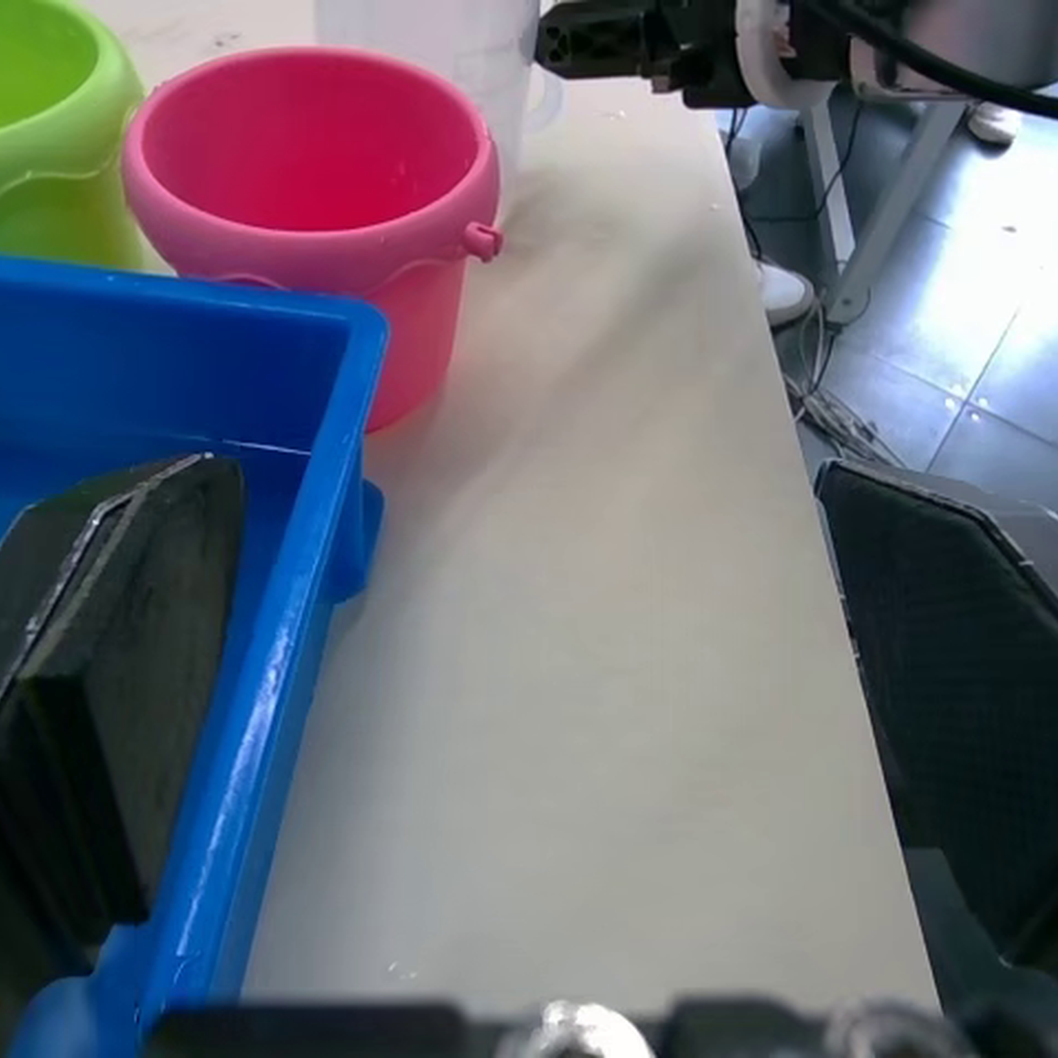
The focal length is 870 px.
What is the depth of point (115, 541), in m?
0.07
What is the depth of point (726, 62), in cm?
33.7
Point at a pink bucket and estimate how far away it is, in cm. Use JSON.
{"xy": [311, 210], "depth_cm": 31.6}
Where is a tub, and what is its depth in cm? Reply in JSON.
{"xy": [254, 664], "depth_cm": 17.7}
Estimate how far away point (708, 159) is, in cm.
45.6
